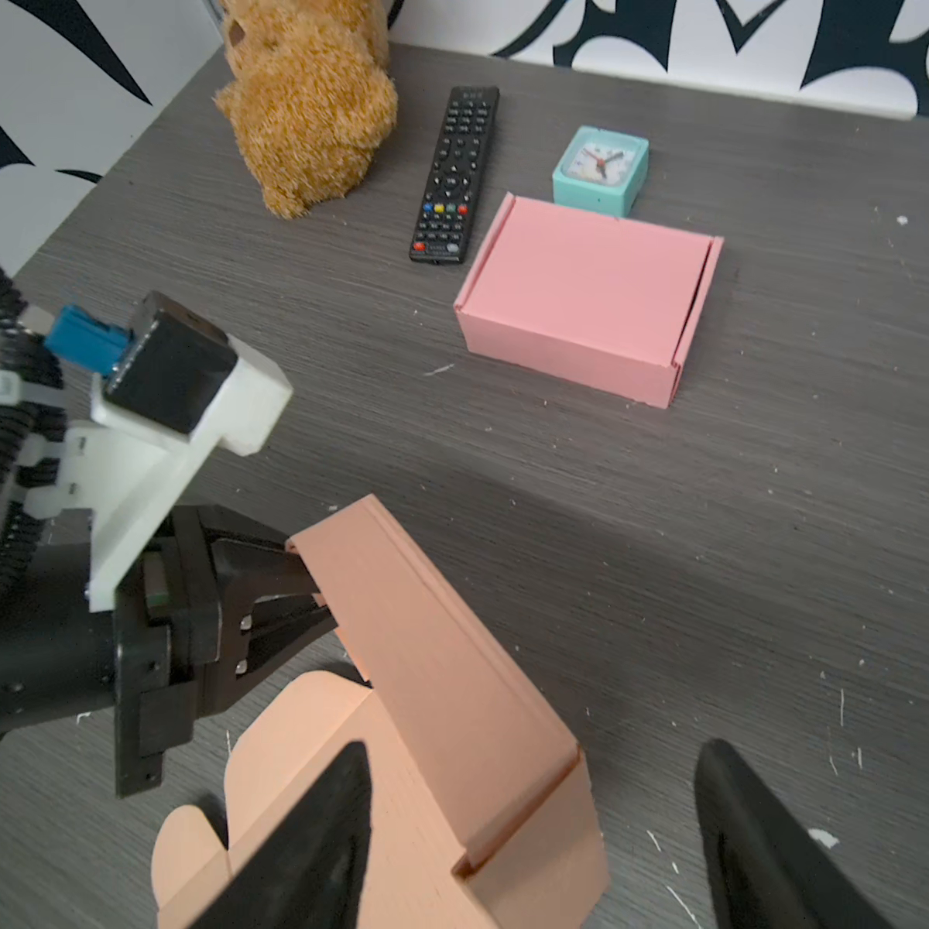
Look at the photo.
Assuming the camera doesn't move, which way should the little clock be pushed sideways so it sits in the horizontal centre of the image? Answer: Left.
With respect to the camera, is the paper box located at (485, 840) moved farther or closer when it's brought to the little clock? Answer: Farther.
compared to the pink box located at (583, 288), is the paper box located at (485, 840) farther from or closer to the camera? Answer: Closer.
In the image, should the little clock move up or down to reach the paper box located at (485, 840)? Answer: Down.
